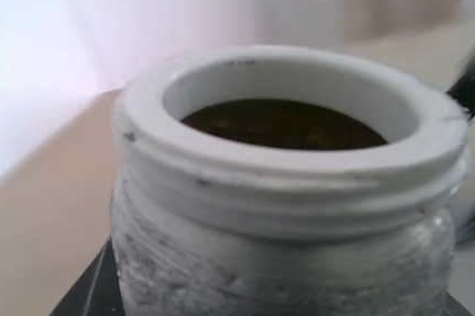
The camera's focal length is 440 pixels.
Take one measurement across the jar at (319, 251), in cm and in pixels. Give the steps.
True size ≈ 4.5 cm
Edges: (113, 245), (450, 255)
Size in the image = sqrt((450 - 113)^2 + (255 - 245)^2) = 337 px
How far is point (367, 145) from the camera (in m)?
0.064
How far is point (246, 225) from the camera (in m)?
0.050
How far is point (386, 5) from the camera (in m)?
0.900
